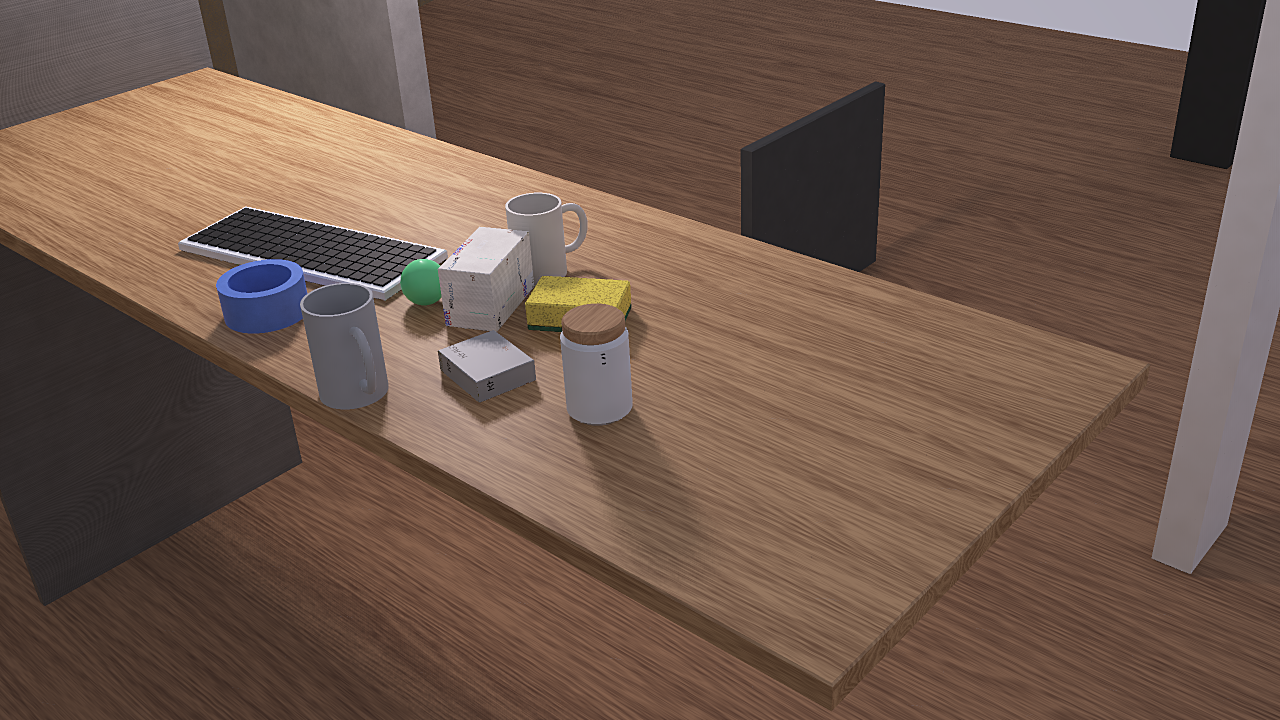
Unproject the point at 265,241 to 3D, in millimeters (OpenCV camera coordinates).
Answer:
(-504, -160, 1696)

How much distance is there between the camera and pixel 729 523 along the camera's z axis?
115.4 centimetres

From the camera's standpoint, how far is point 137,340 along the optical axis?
98.85 inches

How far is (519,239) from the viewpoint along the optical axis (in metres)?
1.520

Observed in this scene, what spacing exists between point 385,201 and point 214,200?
0.861 feet

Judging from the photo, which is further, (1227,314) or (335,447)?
(335,447)

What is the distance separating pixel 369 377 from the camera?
4.277 ft

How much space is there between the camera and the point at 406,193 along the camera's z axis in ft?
6.091

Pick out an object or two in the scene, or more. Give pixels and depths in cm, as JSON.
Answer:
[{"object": "sponge", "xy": [571, 295], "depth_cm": 147.5}, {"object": "mug", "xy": [545, 230], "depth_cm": 154.7}]

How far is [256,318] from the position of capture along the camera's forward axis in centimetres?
149.9

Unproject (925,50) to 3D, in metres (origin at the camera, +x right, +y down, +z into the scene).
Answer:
(1.213, -1.315, 5.356)

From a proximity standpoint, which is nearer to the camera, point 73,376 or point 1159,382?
point 73,376

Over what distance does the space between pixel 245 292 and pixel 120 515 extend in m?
1.262

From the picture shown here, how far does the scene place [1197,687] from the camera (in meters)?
2.208

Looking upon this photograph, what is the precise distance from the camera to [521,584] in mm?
2528

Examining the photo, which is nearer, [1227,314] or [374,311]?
[374,311]

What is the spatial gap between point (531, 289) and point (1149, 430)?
1.865 metres

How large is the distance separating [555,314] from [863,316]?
0.360 metres
